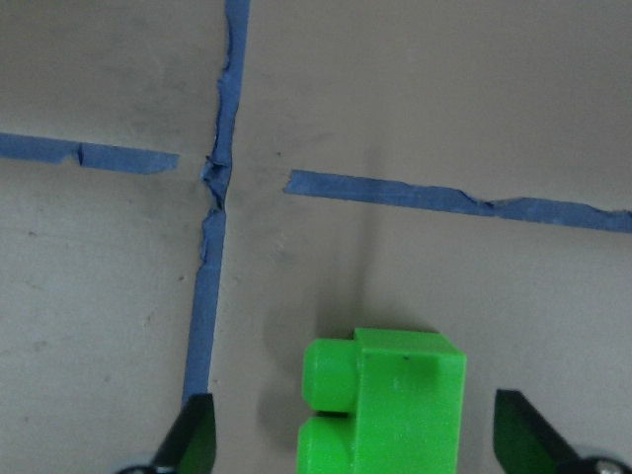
<question>depth from camera for point <235, 292>
Reply in plain English.</question>
<answer>Roughly 194 millimeters from the viewpoint.</answer>
<question>Find the real distance, not the image one, between the green block located at <395, 405> and point <280, 424>. Reply in plain English.</question>
<answer>My estimate is 60 millimeters.</answer>
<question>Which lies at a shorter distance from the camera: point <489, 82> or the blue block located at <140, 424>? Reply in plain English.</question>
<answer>I don't see any blue block in this image.</answer>
